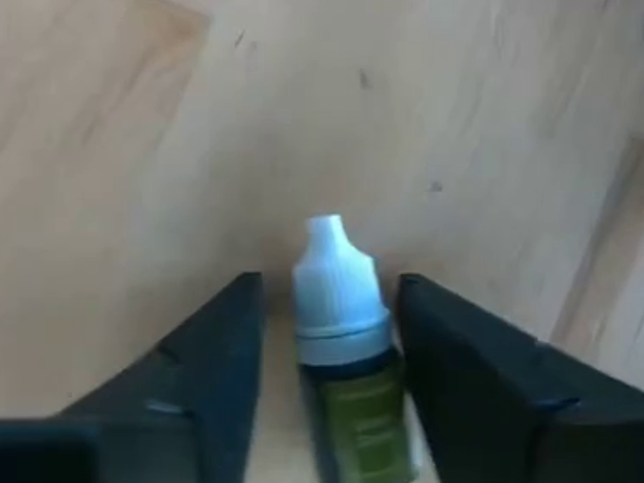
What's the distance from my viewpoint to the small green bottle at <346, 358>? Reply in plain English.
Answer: Along the camera's viewing axis, the small green bottle at <346, 358> is 88 mm out.
